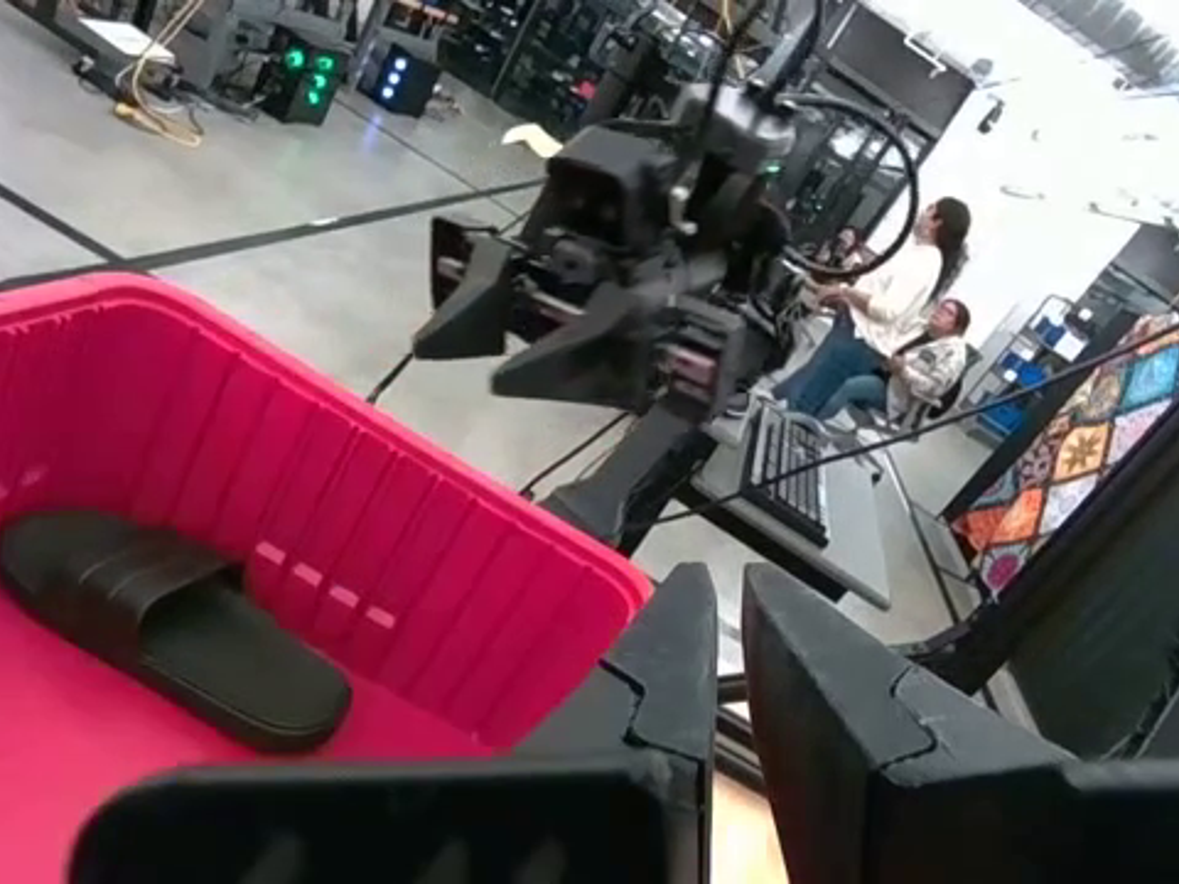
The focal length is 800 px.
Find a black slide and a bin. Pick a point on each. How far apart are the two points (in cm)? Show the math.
Black slide: pixel (133, 590), depth ≈ 50.0 cm
Bin: pixel (67, 394), depth ≈ 51.2 cm
Offset in the image plane ≈ 13.6 cm
Depth offset = 51.2 − 50.0 = 1.2 cm
Straight-line distance = √(offset in the image plane² + depth offset²) = √(13.6² + 1.2²) = 13.7 cm
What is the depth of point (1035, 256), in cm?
500.1
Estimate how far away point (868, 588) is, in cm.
119.0
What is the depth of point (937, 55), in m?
4.964
